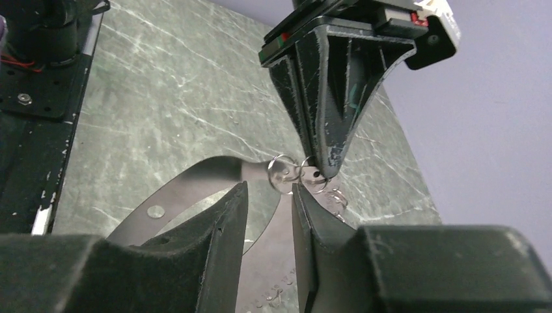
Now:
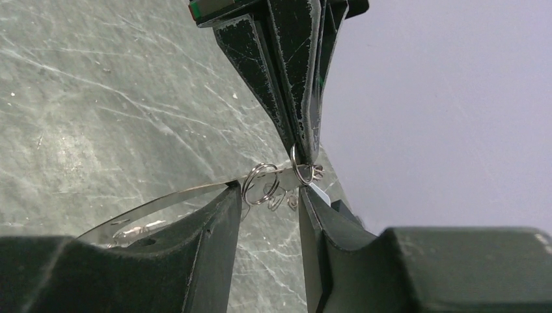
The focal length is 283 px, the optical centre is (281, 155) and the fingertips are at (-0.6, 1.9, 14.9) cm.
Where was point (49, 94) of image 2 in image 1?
[197, 136]
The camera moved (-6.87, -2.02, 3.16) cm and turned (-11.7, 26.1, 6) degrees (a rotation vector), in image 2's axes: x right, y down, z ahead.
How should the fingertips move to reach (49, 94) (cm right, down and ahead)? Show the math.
Same point in image 1: (197, 136)
Lens distortion: too large to triangulate
Depth by eye: about 27.5 cm
Right of the camera: about -22.8 cm
Down from the camera: about -6.0 cm
Offset = (right, down, depth) - fingertips = (-22.8, -6.0, 27.5) - (-0.6, 1.9, 14.9) = (-22.2, -7.9, 12.6) cm
Is that point where the fingertips would close? no
